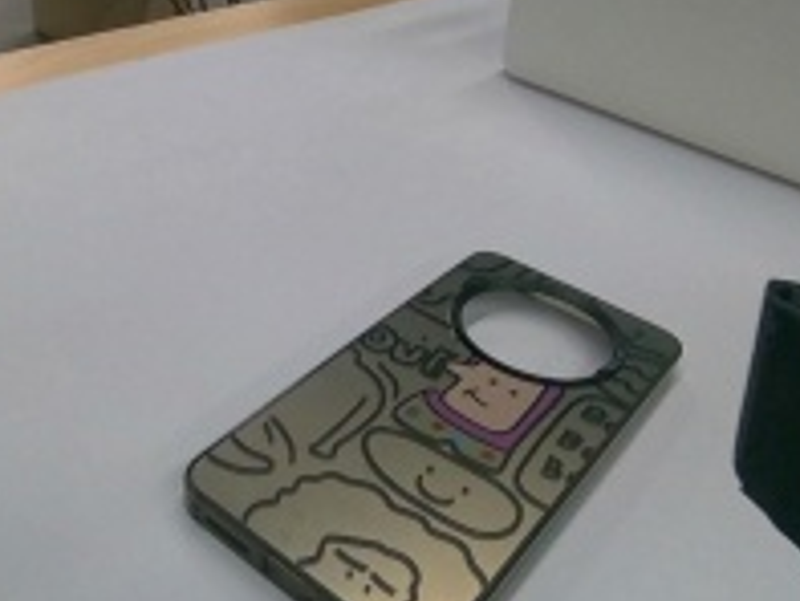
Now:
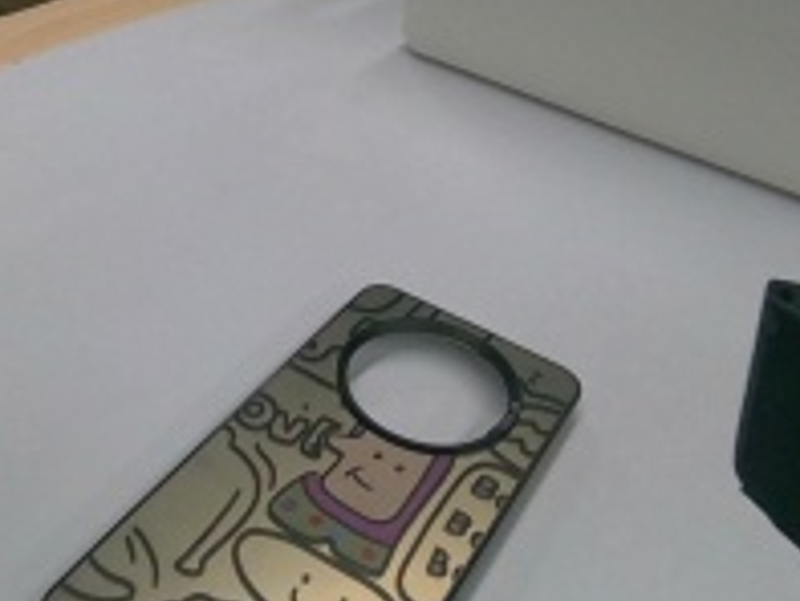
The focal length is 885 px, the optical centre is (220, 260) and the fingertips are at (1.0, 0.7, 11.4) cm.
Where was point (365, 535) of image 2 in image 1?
[484, 441]
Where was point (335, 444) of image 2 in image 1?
[452, 369]
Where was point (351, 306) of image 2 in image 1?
[462, 266]
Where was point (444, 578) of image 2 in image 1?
[558, 481]
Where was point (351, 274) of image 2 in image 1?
[456, 245]
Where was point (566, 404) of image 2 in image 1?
[668, 359]
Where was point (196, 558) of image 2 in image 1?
[329, 445]
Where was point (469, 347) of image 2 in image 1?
[574, 306]
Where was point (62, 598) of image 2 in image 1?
[208, 465]
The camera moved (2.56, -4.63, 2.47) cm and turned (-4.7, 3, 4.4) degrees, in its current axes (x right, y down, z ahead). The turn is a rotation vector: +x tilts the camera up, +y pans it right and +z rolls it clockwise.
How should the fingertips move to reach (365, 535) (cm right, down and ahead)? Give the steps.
Match in image 1: (484, 441)
Lens distortion: small
With the camera's turn undone = (484, 441) rotated by (4.7, -3, -4.4) degrees = (441, 346)
Shift in y = 346 - 535 = -189 px
Pixels from centre = 346 - 260 = 86 px
Depth = (focal length · move down - pixels from centre · move ahead) / shift = (885 · (-4.63) - 86 · 2.47) / (-189) = (-4097.55 - 212.42) / (-189) = -4309.97 / (-189) = 22.8 cm
Right of the camera = (x - centre x) · depth / focal length = (365 - 220) · 22.8 / 885 = 3.7 cm
Down from the camera = (y - centre y) · depth / focal length = (535 - 260) · 22.8 / 885 = 7.1 cm
From the fingertips = (right, down, depth) - fingertips = (3.7, 7.1, 22.8) - (1.0, 0.7, 11.4) = (2.7, 6.4, 11.4) cm
Would closing now pinch that exact spot? no
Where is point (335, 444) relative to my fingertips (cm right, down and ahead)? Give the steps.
Match in image 1: (452, 369)
Lens distortion: small
With the camera's turn undone = (452, 369) rotated by (4.7, -3, -4.4) degrees = (407, 279)
Shift in y = 279 - 444 = -165 px
Pixels from centre = 279 - 260 = 19 px
Depth = (focal length · move down - pixels from centre · move ahead) / shift = (885 · (-4.63) - 19 · 2.47) / (-165) = (-4097.55 - 46.93) / (-165) = -4144.48 / (-165) = 25.1 cm
Right of the camera = (x - centre x) · depth / focal length = (335 - 220) · 25.1 / 885 = 3.3 cm
Down from the camera = (y - centre y) · depth / focal length = (444 - 260) · 25.1 / 885 = 5.2 cm
From the fingertips = (right, down, depth) - fingertips = (3.3, 5.2, 25.1) - (1.0, 0.7, 11.4) = (2.3, 4.5, 13.7) cm
Would closing now pinch that exact spot? no
